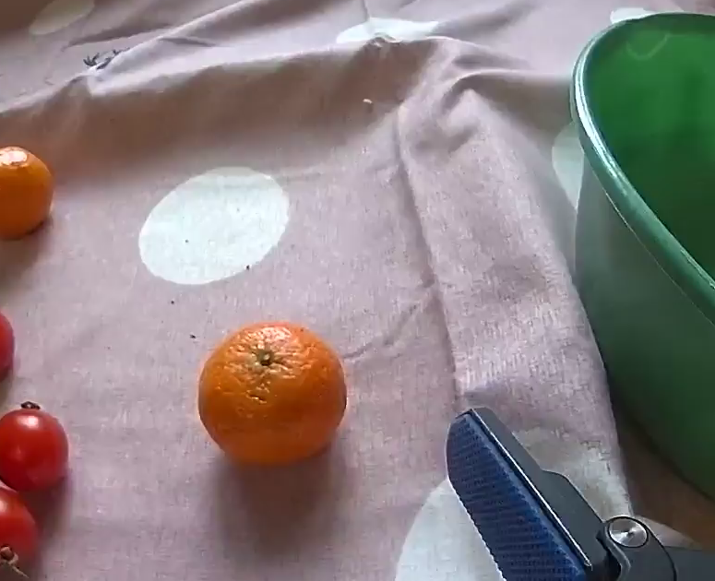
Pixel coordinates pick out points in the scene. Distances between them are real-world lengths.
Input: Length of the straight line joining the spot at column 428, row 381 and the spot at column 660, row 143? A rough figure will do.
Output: 16 cm.
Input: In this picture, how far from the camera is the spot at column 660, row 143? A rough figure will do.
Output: 23 cm.
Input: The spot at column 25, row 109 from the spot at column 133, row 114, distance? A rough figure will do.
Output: 7 cm.
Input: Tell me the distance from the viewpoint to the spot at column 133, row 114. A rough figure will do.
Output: 27 cm.
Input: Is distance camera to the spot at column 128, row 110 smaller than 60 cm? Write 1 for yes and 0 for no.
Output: 1
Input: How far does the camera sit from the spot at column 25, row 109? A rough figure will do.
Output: 27 cm.
